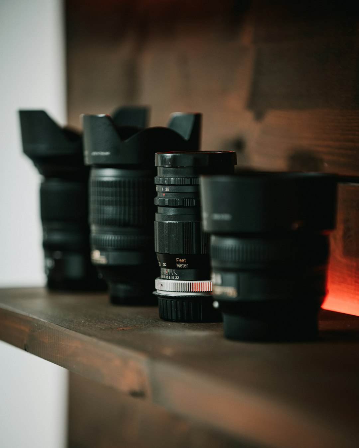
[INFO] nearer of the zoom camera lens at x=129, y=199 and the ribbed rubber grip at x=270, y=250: The ribbed rubber grip.
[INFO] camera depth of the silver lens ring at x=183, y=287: 0.819 m.
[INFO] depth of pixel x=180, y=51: 1.087 m.
